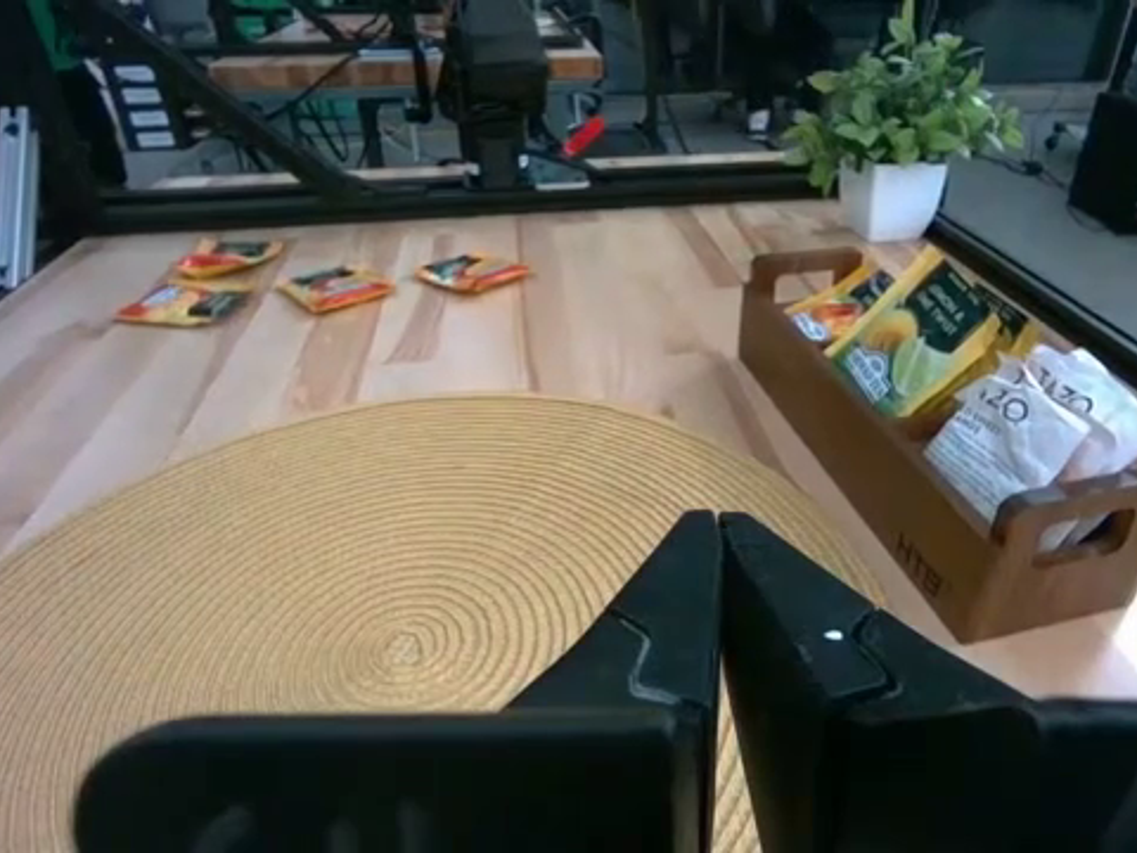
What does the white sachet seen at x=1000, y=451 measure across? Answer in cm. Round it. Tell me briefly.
Looks like 4 cm.
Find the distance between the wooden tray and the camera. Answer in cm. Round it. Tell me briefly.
Depth: 28 cm.
